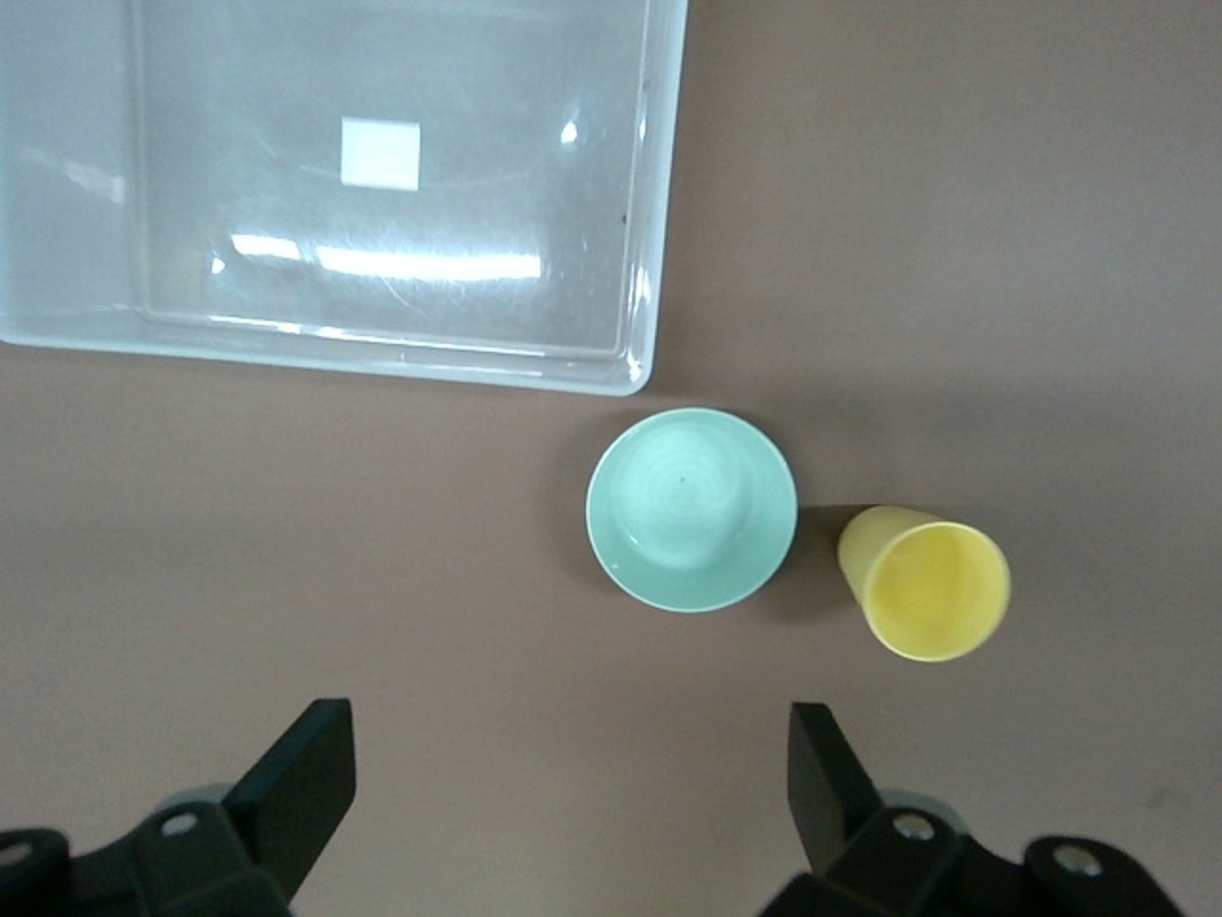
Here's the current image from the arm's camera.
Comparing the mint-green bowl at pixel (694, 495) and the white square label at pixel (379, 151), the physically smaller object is the white square label.
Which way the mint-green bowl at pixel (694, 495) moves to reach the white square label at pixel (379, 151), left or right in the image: left.
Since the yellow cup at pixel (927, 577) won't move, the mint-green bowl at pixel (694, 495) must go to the right in the image to meet it.
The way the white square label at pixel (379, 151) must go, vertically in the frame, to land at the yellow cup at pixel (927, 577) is down.
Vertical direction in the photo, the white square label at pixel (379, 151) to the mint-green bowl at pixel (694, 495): down.
